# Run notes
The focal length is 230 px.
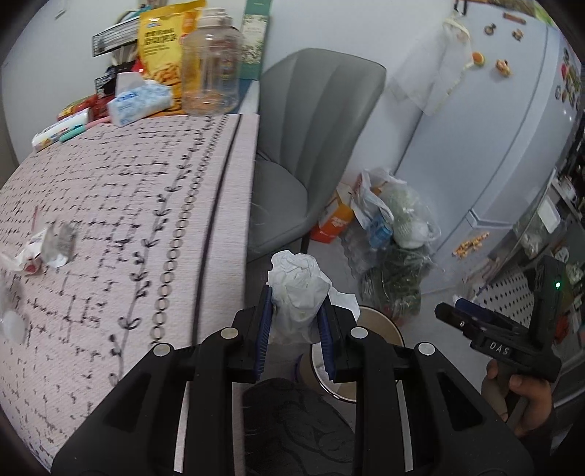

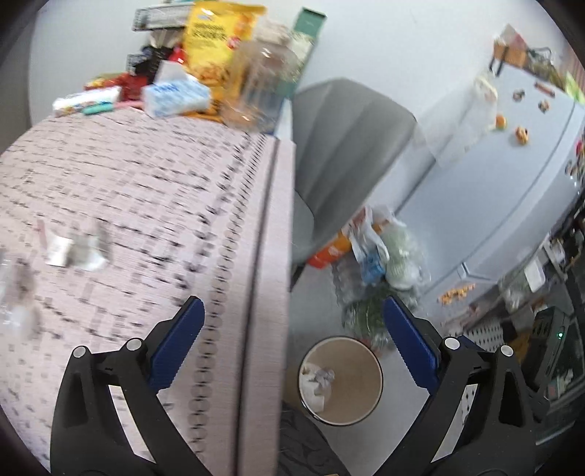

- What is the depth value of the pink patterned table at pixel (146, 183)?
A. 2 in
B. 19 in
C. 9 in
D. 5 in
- C.
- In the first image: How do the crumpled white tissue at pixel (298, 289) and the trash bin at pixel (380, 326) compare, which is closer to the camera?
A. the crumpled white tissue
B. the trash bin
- A.
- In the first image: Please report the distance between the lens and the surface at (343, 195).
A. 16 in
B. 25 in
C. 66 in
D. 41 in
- D.
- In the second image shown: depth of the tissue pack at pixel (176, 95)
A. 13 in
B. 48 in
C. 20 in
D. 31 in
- A.
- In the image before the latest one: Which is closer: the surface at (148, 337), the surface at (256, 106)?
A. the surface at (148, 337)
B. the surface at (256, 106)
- A.
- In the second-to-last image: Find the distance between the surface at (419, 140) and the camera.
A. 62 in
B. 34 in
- B.
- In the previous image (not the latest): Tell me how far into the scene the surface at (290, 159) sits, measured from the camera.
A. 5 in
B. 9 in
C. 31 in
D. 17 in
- C.
